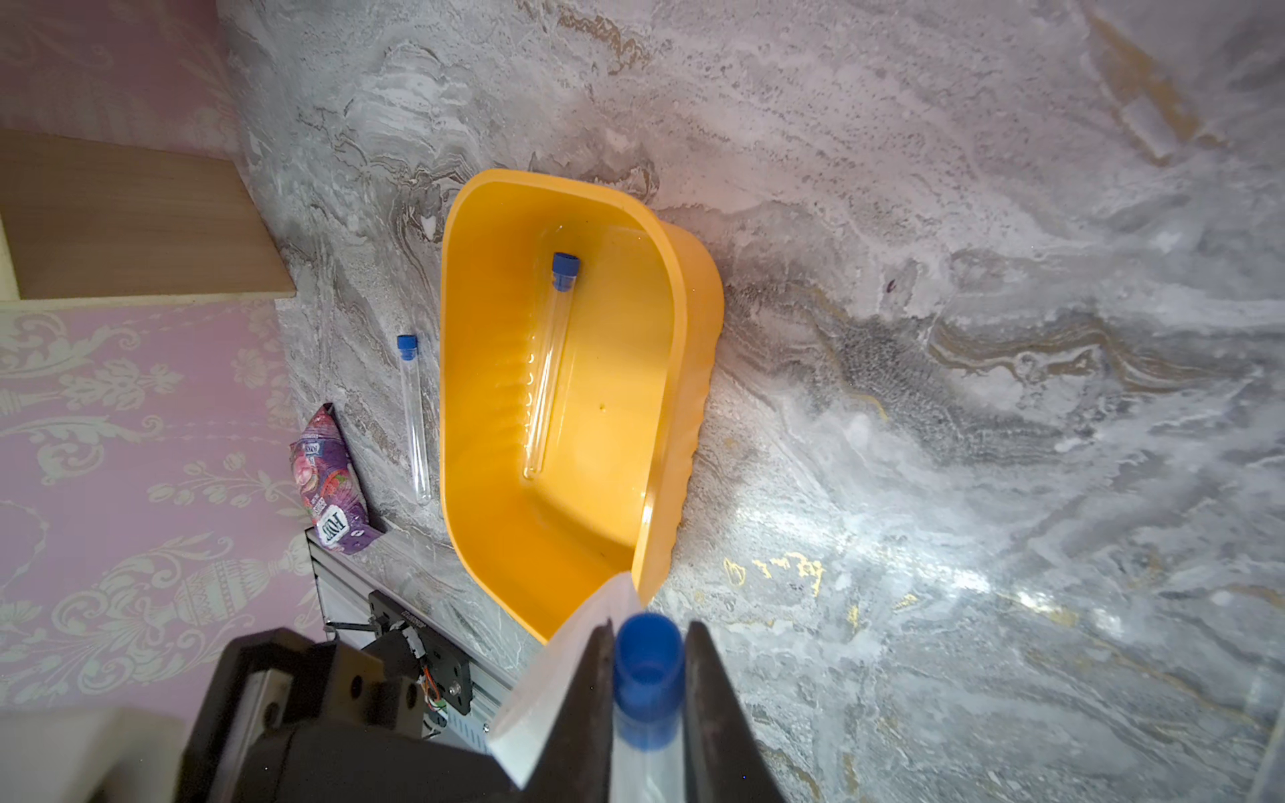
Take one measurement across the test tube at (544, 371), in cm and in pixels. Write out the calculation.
Real size ~ 16.0 cm
Opposite edges: (525, 477), (566, 254)
Apparent size = sqrt((566 - 525)**2 + (477 - 254)**2) = 227 px
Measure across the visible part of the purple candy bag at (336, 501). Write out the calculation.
Real size ~ 16.0 cm
Opposite edges: (307, 425), (356, 552)
Apparent size = sqrt((356 - 307)**2 + (552 - 425)**2) = 136 px
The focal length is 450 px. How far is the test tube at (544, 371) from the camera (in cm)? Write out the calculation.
Distance from the camera = focal length * real size / apparent size = 450 * 16.0 / 227 = 31.7 cm
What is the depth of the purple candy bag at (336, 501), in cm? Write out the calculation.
Distance from the camera = focal length * real size / apparent size = 450 * 16.0 / 136 = 52.9 cm
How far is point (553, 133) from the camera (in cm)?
27.9
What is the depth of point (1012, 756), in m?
0.201
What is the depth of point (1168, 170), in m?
0.143
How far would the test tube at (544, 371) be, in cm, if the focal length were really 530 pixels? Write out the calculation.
Distance from the camera = focal length * real size / apparent size = 530 * 16.0 / 227 = 37.4 cm
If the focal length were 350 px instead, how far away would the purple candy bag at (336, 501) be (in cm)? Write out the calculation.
Distance from the camera = focal length * real size / apparent size = 350 * 16.0 / 136 = 41.2 cm
